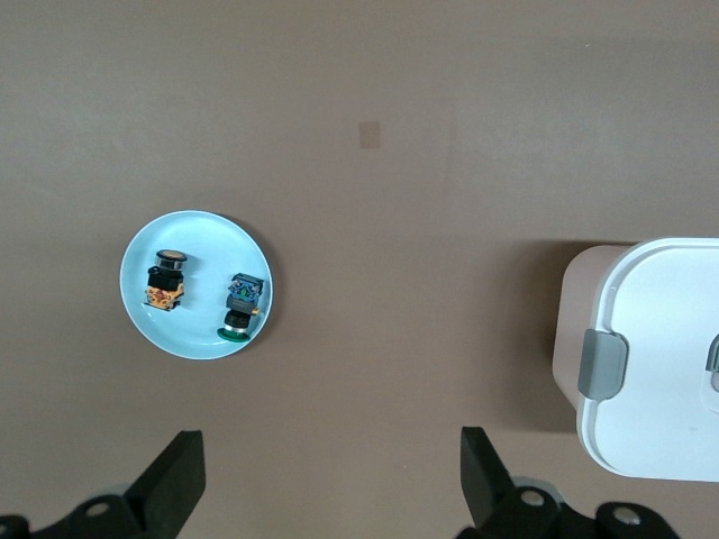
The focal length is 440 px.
### Checking: how far is the point at (642, 69) from my camera right now?
approximately 19.3 in

### how far away is the plate at (202, 238) from the point at (357, 400)
approximately 11.2 in

### Looking at this photo, what's the depth of the plate at (202, 238)?
approximately 20.9 in

### What is the Euclidean distance between the orange switch at (165, 282) and the point at (528, 185)?
approximately 17.6 in

### Which of the point at (673, 400) and the orange switch at (165, 282) is the camera farther from?
the orange switch at (165, 282)

### How distant is the point at (642, 69) from the point at (669, 127)?
approximately 2.9 in

### If I'm looking through this camera, how far away is the point at (182, 363)?
approximately 22.3 in

### depth from camera for the point at (151, 308)
approximately 21.6 in

